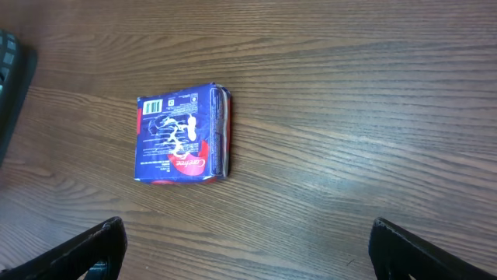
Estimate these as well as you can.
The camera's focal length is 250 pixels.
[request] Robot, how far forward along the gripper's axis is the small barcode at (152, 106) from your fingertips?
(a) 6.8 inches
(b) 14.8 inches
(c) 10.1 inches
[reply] c
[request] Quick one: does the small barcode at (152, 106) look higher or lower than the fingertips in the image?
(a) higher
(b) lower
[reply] a
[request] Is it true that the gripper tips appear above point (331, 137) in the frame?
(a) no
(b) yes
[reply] a
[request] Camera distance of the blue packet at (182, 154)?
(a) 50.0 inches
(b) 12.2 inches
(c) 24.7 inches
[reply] b
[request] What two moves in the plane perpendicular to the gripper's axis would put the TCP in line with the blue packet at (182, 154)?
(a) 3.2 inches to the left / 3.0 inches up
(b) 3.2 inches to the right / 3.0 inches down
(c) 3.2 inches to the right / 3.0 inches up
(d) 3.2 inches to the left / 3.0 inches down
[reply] d
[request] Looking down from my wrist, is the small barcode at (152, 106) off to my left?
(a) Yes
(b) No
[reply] a
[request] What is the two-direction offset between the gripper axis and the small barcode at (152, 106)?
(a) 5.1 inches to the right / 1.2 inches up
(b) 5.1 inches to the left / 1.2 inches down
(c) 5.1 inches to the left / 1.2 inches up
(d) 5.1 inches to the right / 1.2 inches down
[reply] b
